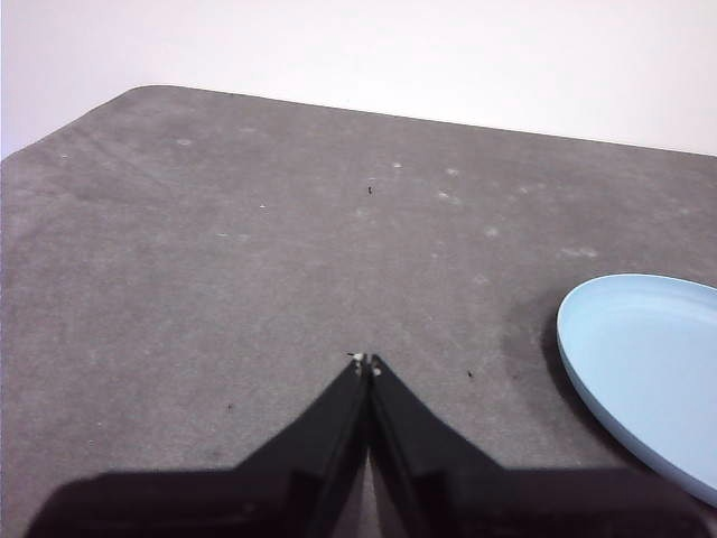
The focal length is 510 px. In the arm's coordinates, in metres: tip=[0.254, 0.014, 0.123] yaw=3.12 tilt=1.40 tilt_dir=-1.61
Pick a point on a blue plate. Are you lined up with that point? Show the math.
Blue plate: pixel (650, 359)
Going straight down, the gripper lands: below the picture
Error right in the picture ≈ 0.200 m
Error up in the picture ≈ 0.160 m
Picture right, in the arm's axes = (cos(yaw), sin(yaw)) = (cos(3.12), sin(3.12)) = (-1.000, 0.022)
Picture up, in the arm's axes = (-sin(yaw), cos(yaw)) = (-0.022, -1.000)
Move = error right × picture right + error up × picture up = 0.200 × (-1.000, 0.022) + 0.160 × (-0.022, -1.000) = (-0.204, -0.156) m
Goal = tip + move = (0.254, 0.014) + (-0.204, -0.156) = (0.050, -0.142) m
Length of the move = √((-0.204)² + (-0.156)²) = 0.257 m
Lined up (within 0.02 m)? 0.257 ≥ 0.02, so no
